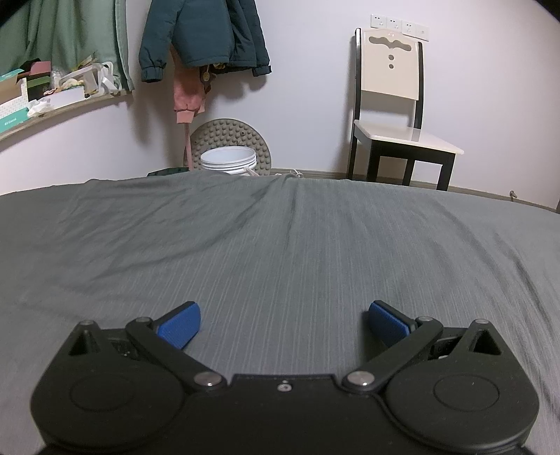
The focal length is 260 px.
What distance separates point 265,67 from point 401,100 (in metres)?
0.692

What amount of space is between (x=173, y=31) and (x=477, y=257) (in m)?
1.015

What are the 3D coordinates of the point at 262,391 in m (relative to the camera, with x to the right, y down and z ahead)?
(-0.005, 0.034, 0.053)

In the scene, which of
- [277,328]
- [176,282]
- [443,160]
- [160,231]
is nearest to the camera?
[277,328]

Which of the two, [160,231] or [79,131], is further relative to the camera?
[79,131]

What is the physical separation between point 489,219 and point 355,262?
0.213 metres

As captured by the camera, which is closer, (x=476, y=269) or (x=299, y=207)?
(x=476, y=269)

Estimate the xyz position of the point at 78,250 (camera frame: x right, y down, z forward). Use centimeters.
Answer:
(-18.7, 0.7, 18.3)

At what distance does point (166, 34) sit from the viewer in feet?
1.962

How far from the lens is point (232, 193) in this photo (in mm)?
260

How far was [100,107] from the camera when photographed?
696 mm

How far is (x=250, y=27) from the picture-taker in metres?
0.831

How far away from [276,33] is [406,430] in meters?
1.392

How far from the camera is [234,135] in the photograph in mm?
1273

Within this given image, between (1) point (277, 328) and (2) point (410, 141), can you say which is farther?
(2) point (410, 141)

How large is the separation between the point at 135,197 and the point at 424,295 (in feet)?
0.958

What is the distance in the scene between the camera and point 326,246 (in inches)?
7.67

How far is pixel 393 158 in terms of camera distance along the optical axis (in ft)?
4.135

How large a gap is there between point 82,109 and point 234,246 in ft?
2.955

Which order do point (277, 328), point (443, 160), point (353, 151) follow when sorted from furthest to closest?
point (353, 151)
point (443, 160)
point (277, 328)

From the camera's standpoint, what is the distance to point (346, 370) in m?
0.114

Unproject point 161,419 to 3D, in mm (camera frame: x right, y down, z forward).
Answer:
(-25, 35, 39)

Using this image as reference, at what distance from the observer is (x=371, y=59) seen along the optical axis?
3.116ft
